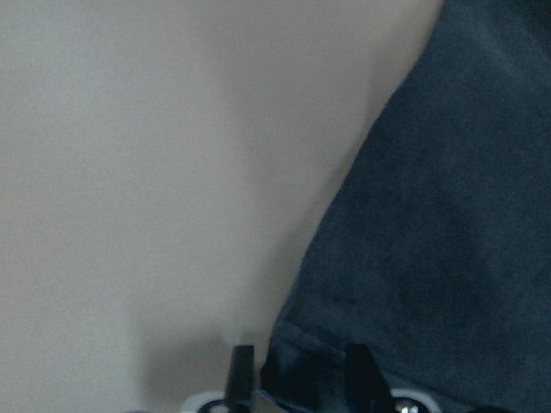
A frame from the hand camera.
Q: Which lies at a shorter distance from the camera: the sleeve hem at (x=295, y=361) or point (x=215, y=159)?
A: Going with the sleeve hem at (x=295, y=361).
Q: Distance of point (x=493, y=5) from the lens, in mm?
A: Roughly 223 mm from the viewpoint.
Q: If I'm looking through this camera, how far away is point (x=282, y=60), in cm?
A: It's about 21.0 cm away.
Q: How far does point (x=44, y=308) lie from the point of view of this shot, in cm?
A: The depth is 16.7 cm.
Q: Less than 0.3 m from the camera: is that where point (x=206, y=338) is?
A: Yep
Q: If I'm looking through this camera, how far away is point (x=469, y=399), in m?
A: 0.171 m from the camera.
